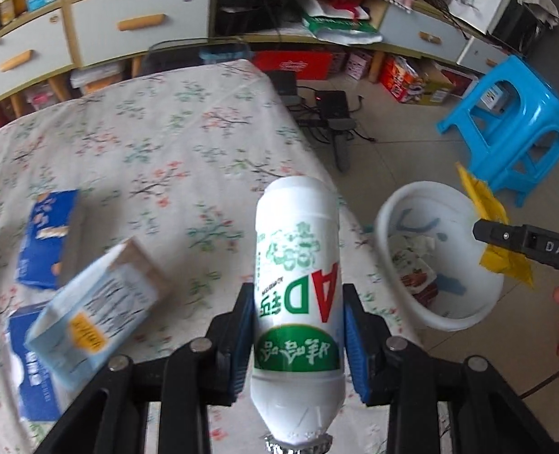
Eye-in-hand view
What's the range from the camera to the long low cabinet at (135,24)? roughly 0.488 metres
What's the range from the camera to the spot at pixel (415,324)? roughly 0.250 metres
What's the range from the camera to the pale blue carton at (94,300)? roughly 0.150 metres
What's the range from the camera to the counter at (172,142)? roughly 0.277 metres
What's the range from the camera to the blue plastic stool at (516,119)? roughly 0.572 metres
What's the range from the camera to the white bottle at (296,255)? roughly 0.099 metres
